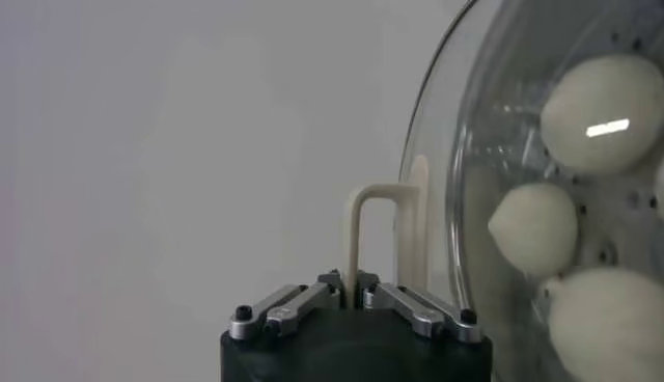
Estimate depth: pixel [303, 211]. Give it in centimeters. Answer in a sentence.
Pixel [303, 211] sits 52.7 cm from the camera.
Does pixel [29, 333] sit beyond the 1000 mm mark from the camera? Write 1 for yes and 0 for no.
0
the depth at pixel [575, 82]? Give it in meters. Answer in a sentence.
Measured from the camera, pixel [575, 82] is 0.228 m away.
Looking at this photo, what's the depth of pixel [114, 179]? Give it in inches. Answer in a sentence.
The range from the camera to pixel [114, 179] is 20.9 in.
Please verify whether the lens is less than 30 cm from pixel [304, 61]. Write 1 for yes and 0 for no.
0
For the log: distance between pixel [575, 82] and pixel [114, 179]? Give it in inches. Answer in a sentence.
The straight-line distance between pixel [575, 82] and pixel [114, 179] is 23.3 in.
